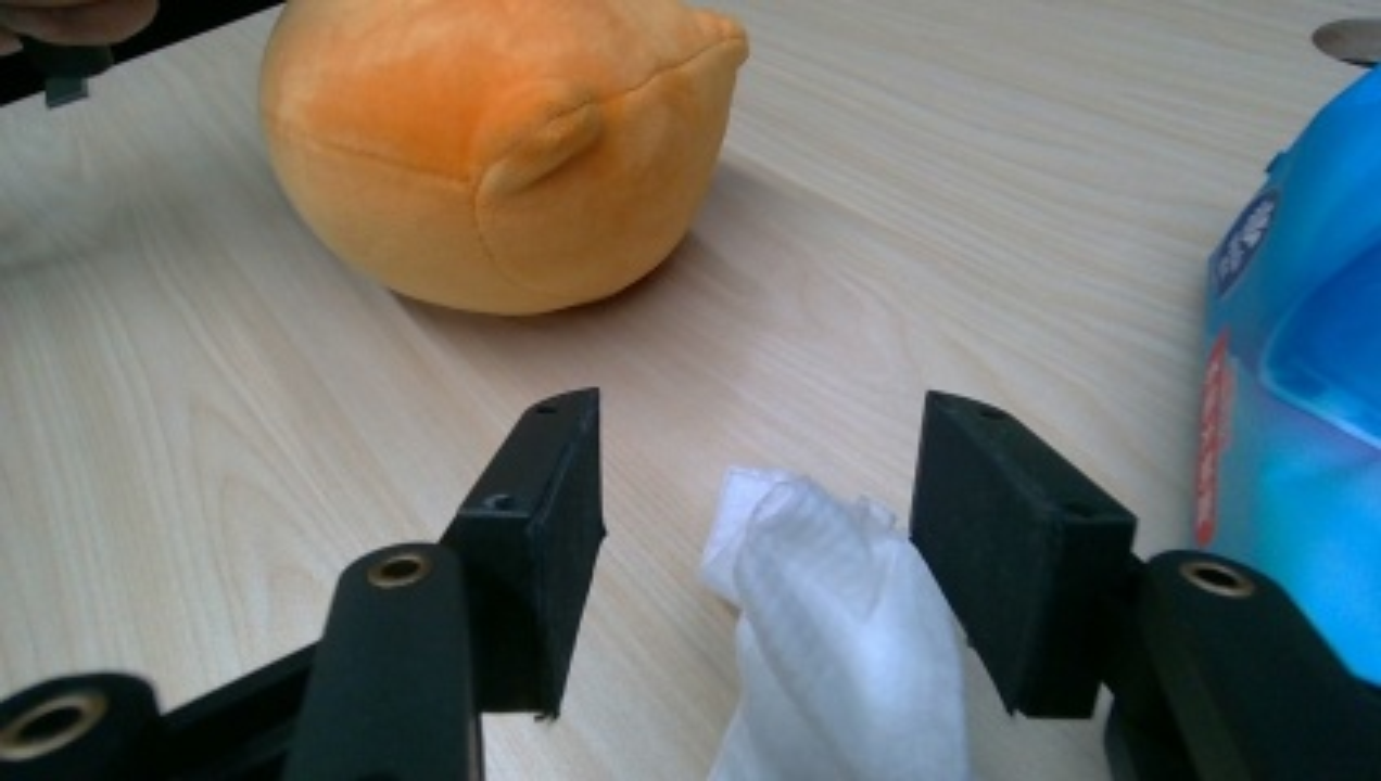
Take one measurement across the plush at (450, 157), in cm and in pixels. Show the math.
Real span: about 12.5 cm
Endpoints: (271, 157), (714, 157)
Span in pixels = 714 - 271 = 443 px
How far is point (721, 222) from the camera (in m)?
0.268
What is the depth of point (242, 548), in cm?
19.6
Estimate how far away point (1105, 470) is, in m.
0.181
